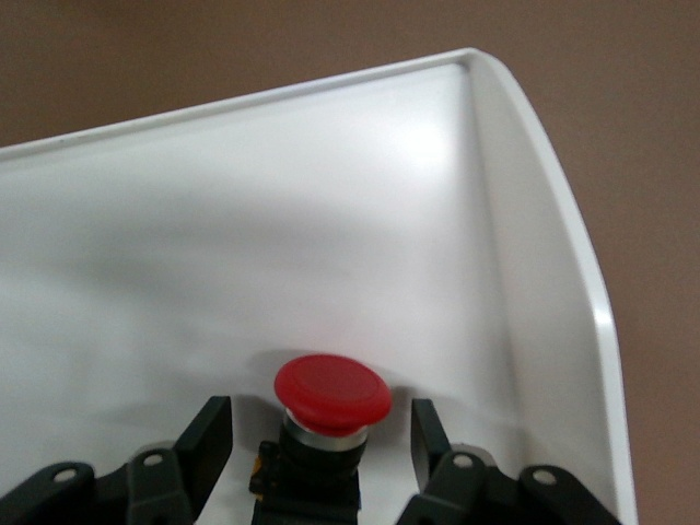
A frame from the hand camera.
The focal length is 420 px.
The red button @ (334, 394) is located 3 cm from the end effector's fingertips.
